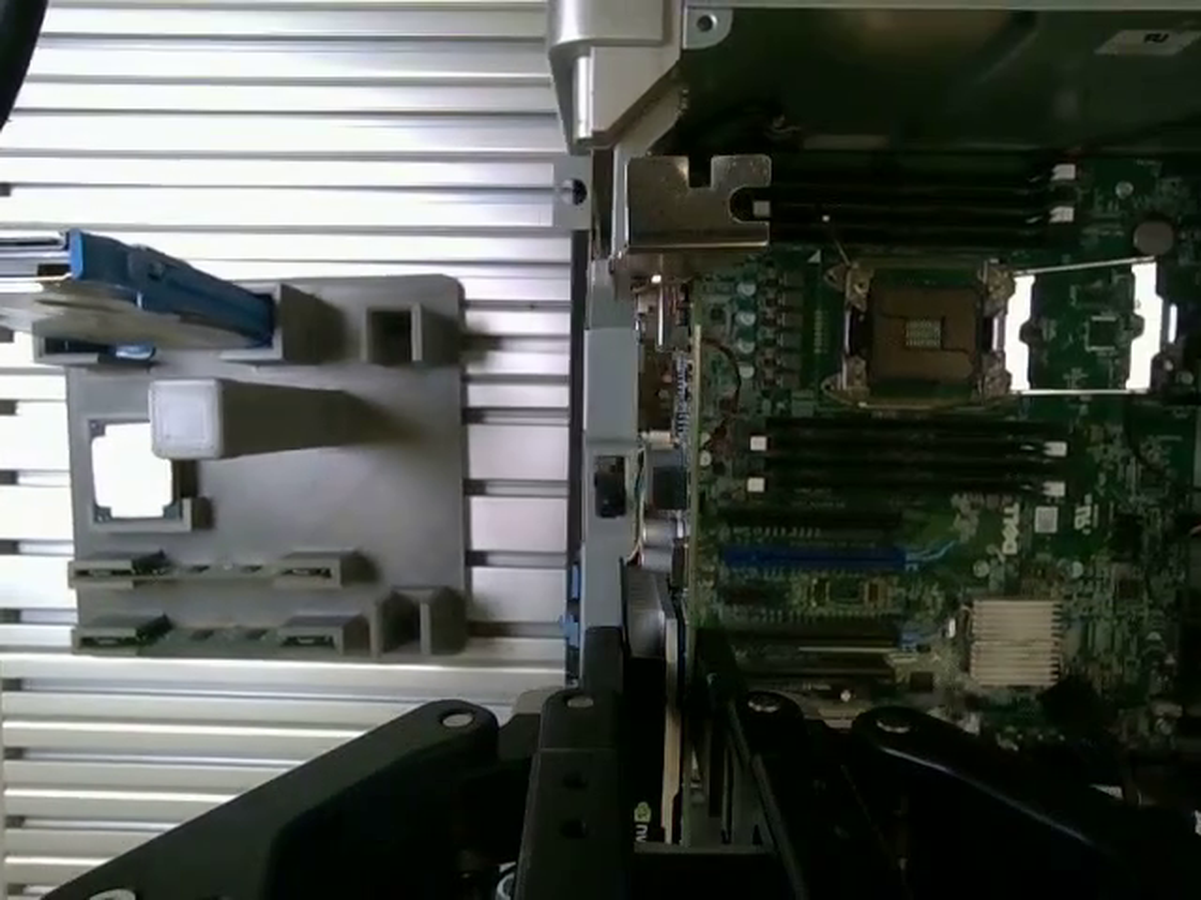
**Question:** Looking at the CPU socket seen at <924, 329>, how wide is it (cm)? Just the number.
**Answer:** 7.7

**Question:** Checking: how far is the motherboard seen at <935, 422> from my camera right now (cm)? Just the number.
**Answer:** 37.4

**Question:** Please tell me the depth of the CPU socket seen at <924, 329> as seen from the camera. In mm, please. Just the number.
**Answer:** 372

